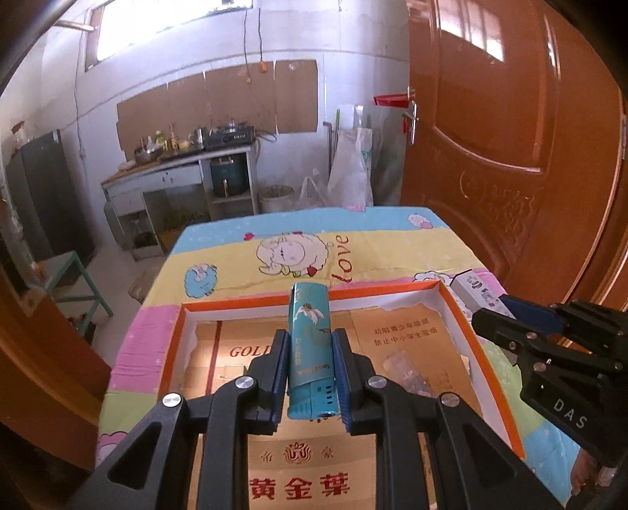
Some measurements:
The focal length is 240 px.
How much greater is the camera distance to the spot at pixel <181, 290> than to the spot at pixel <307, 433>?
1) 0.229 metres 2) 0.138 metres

2

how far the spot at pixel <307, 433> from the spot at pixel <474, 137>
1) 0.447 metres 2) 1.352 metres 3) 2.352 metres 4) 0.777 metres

4

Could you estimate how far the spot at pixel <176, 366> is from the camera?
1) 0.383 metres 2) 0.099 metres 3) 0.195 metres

3

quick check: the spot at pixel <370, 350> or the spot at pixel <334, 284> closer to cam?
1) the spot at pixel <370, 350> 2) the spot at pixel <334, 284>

1

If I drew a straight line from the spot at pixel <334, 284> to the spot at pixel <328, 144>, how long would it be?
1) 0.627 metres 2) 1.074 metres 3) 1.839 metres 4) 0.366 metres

3

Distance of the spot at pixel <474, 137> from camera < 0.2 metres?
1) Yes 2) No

2

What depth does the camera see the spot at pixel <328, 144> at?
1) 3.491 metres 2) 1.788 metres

2

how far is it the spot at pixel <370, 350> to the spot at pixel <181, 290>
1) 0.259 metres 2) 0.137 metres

1

